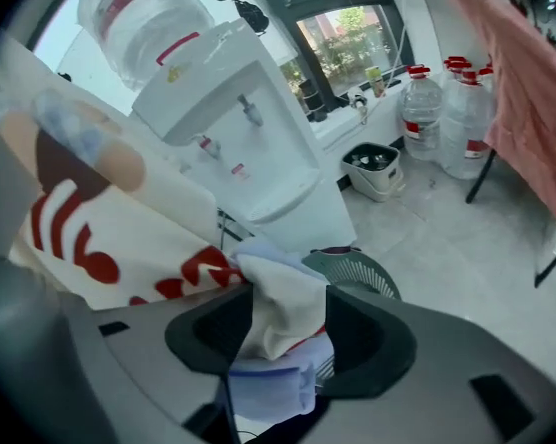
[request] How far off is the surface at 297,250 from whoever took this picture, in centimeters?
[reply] Approximately 54.9 cm
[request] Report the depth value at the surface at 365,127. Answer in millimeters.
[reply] Approximately 627 mm
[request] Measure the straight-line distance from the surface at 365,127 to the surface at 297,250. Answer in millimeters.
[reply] Approximately 713 mm
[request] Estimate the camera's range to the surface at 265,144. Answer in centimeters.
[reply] Approximately 31.9 cm
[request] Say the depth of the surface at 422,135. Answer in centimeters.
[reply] Approximately 50.5 cm
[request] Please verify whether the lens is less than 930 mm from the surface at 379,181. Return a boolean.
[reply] True
